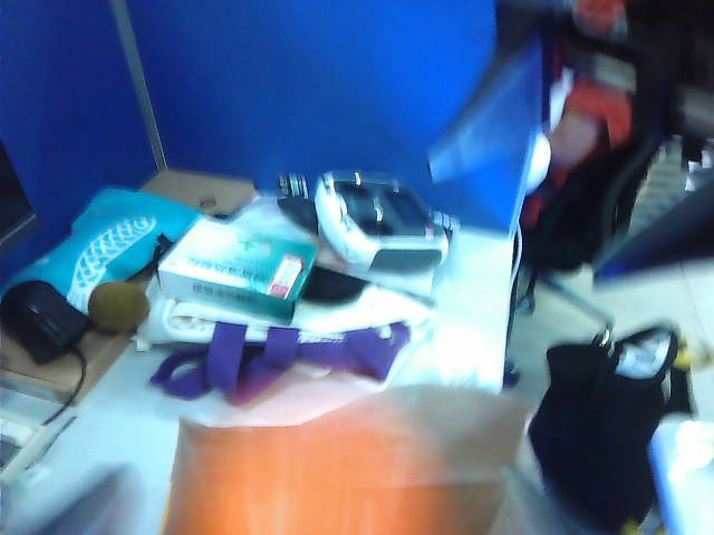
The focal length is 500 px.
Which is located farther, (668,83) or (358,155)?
(358,155)

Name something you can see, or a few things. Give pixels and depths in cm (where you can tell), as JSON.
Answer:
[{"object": "orange", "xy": [322, 475]}, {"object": "table", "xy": [468, 322], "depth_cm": 64.1}, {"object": "yellow paper bag", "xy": [447, 418]}]

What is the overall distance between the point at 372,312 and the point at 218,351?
175 millimetres

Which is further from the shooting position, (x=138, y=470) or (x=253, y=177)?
(x=253, y=177)

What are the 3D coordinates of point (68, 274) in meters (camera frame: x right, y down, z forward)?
(-0.345, 0.007, 0.591)

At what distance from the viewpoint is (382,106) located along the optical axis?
718mm

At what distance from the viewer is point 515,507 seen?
0.086m

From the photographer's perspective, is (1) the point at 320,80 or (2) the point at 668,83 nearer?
(2) the point at 668,83

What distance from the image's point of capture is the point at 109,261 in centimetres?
60.4

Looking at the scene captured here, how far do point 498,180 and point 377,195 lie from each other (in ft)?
0.623

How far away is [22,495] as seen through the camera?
0.457 meters

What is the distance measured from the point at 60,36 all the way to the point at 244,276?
375mm

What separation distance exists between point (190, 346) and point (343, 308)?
6.83 inches

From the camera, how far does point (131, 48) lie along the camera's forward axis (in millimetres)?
727

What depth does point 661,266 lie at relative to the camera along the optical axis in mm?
161

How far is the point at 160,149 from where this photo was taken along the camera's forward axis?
0.856 metres

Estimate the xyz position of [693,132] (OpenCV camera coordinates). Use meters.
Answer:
(0.128, -0.054, 0.200)

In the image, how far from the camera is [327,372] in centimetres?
56.2
